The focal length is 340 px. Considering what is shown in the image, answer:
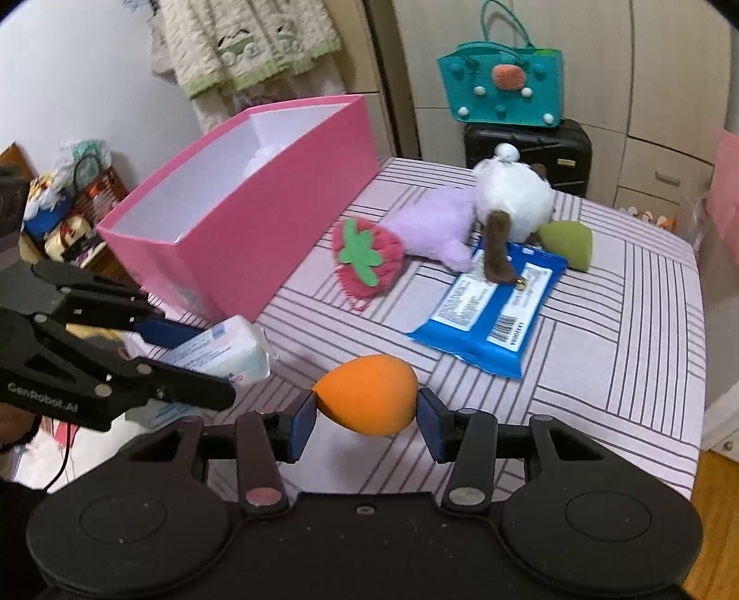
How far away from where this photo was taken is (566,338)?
0.227m

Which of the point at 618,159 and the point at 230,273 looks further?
the point at 618,159

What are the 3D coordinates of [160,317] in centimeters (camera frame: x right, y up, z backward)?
(-12.1, 0.2, -18.1)

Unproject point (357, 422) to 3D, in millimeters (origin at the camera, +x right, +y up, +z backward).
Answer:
(-3, -43, -141)

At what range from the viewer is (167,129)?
1196 millimetres

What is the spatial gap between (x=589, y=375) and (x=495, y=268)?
0.107m

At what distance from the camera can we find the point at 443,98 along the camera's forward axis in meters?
0.909

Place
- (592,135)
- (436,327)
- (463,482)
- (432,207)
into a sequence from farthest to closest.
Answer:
(592,135) > (432,207) > (436,327) > (463,482)

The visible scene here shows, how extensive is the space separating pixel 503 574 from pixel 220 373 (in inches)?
6.20

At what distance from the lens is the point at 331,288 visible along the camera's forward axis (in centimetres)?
30.8

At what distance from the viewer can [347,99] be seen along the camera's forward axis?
1.159ft

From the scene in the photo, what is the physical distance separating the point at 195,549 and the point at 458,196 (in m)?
0.325

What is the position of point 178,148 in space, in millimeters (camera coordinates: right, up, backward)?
(-858, 797, -1280)

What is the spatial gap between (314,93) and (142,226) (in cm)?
104.6

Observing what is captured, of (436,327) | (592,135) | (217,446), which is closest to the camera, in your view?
(217,446)

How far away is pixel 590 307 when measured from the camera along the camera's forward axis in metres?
0.237

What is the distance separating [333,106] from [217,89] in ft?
2.350

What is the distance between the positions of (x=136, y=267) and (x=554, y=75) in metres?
0.907

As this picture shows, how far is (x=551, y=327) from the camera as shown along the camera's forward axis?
0.236m

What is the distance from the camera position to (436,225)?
0.278 m

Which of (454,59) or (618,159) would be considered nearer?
(454,59)

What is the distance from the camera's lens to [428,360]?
242 millimetres

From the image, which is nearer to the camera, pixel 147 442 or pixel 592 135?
pixel 147 442
